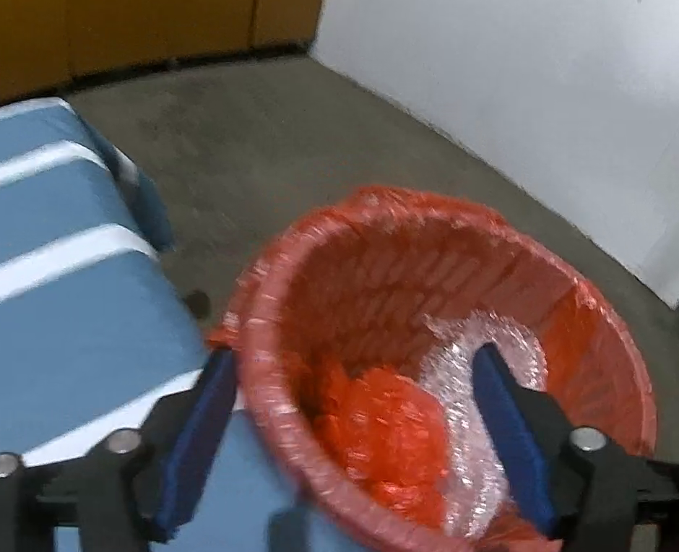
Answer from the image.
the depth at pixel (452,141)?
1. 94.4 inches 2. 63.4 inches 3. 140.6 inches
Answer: 2.
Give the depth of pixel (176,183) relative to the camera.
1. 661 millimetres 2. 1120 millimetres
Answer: 2.
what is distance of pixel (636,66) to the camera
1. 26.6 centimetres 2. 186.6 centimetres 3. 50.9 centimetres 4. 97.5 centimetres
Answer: 4.
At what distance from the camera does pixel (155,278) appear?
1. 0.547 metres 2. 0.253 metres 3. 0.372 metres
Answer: 2.
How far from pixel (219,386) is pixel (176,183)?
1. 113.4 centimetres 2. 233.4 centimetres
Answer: 1.
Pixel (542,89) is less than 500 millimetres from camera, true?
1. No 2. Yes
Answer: 1.
